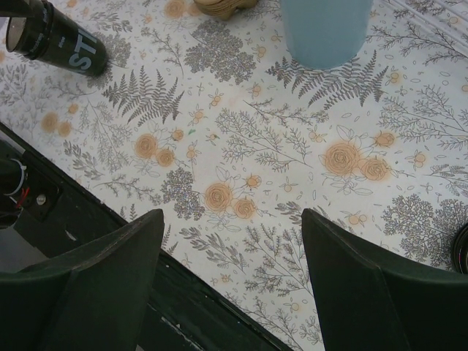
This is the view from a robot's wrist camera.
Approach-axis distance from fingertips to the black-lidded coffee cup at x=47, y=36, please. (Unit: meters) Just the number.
0.321
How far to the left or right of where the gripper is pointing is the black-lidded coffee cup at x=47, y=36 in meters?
0.259 to the left
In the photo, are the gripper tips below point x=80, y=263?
no
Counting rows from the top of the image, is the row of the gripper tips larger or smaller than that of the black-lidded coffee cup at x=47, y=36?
larger
